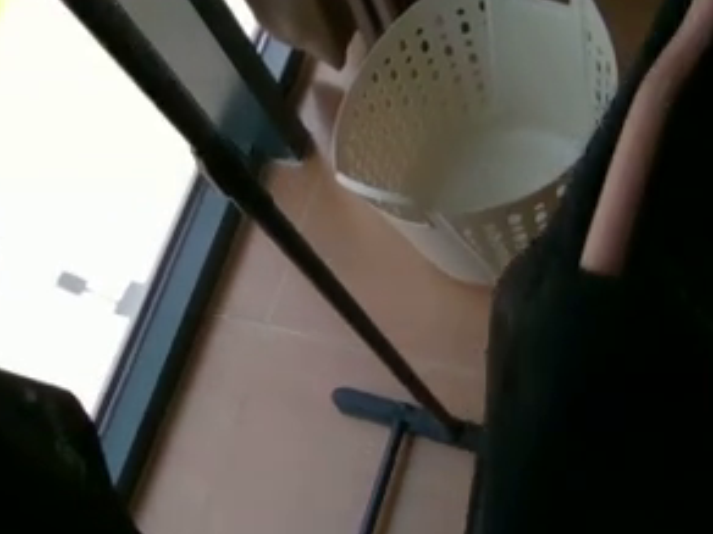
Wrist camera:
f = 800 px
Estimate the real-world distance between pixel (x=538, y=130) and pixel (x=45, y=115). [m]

About 0.87 m.

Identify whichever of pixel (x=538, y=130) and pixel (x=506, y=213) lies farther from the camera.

I'd go with pixel (x=538, y=130).

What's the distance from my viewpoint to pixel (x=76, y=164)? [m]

Estimated at 1.46 m.

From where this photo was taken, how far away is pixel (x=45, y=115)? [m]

Estimated at 1.38 m.

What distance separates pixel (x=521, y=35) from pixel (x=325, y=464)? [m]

The distance is about 0.75 m.

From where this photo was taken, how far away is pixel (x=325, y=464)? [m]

It's 1.32 m away.

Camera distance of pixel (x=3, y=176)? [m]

Maybe 1.33 m.

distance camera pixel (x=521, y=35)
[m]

The camera is 1.29 m from pixel (x=521, y=35).

